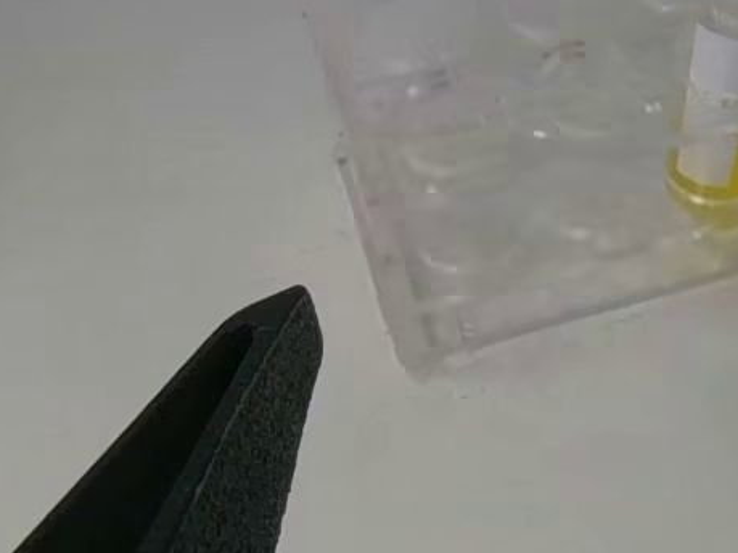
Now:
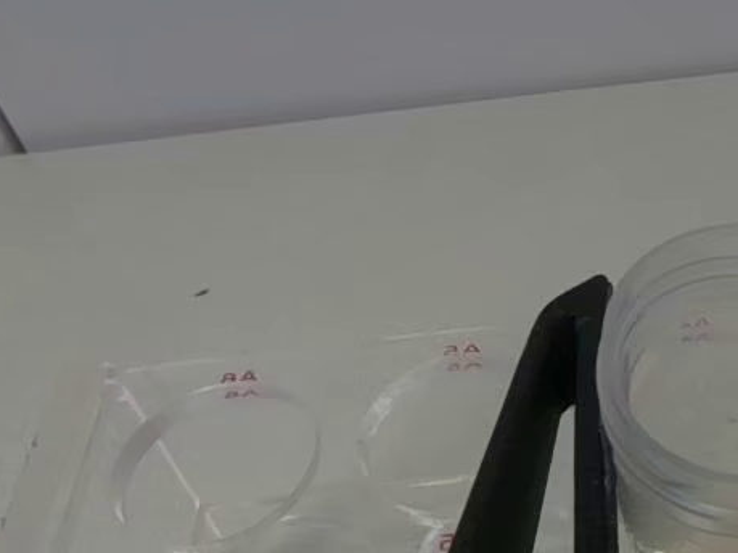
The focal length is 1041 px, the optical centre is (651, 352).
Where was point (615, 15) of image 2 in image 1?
out of view
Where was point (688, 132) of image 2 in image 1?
out of view
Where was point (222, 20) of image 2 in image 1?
out of view
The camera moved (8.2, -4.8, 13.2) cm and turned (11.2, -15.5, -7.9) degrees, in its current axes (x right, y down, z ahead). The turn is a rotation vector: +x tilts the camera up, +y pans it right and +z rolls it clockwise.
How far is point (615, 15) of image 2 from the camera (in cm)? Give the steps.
Same point in image 1: out of view, so can't triangulate
Depth ≈ 32.9 cm
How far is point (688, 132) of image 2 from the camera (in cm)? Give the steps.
Same point in image 1: out of view, so can't triangulate
Depth ≈ 32.7 cm
